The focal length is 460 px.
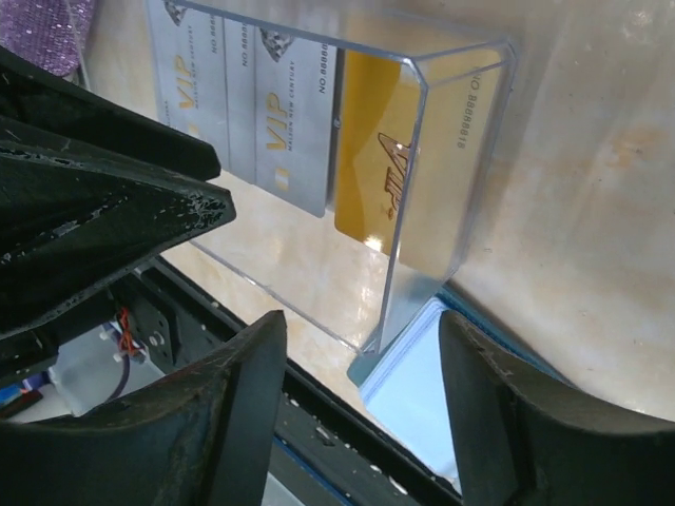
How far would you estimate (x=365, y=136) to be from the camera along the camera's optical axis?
6.72 inches

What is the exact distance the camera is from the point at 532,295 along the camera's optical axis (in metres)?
0.17

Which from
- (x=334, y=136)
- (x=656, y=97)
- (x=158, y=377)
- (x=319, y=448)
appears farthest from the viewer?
(x=158, y=377)

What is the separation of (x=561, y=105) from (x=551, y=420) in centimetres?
11.0

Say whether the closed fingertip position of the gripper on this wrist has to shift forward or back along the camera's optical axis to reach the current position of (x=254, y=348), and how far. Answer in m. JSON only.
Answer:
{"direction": "back", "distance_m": 0.040}

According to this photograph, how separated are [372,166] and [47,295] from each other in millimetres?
117

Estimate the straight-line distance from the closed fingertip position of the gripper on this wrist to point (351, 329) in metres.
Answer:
0.11

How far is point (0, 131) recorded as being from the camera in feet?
0.39

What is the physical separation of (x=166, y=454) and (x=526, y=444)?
0.05 m

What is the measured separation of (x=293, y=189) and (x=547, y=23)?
12.6 centimetres

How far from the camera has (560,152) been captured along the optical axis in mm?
143

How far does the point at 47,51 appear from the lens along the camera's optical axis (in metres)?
0.27

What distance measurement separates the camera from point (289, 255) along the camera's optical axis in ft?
0.85

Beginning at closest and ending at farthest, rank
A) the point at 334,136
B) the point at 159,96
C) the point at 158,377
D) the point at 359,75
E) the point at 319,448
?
the point at 359,75 < the point at 334,136 < the point at 159,96 < the point at 319,448 < the point at 158,377

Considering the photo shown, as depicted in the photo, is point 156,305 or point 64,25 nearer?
point 64,25

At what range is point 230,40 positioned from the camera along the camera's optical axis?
20.4cm

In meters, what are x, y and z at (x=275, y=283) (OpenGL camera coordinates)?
(-0.037, -0.018, -0.281)

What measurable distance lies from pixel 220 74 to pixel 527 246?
156 millimetres

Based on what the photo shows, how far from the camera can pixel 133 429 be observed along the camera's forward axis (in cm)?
5.8

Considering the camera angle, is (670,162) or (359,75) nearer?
(670,162)

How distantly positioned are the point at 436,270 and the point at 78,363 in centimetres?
65.4

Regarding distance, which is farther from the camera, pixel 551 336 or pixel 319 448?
pixel 319 448

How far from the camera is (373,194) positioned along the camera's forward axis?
0.18m

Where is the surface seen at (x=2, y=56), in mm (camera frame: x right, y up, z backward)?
(-103, 61, -149)

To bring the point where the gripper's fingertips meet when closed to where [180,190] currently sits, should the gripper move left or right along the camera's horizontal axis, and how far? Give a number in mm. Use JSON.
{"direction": "left", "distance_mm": 59}

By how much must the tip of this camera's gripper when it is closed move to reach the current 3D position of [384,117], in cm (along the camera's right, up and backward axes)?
(0.8, 7.0, -1.3)

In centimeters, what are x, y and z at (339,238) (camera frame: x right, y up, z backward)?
(0.1, 0.7, -22.9)
